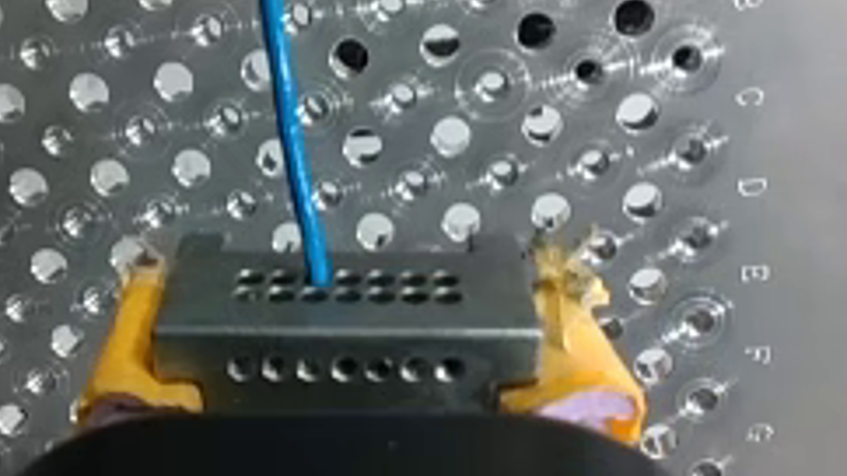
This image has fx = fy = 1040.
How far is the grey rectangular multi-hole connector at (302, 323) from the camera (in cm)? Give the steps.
True span ≈ 4.2 cm
Edges: (159, 323), (537, 323)
Span in the image = 537 - 159 = 378 px
Distance = focal length × true span / span in the image = 1040 × 4.2 / 378 = 11.6 cm
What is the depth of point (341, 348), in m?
0.116
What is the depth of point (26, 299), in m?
0.261
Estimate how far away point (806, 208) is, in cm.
23.1
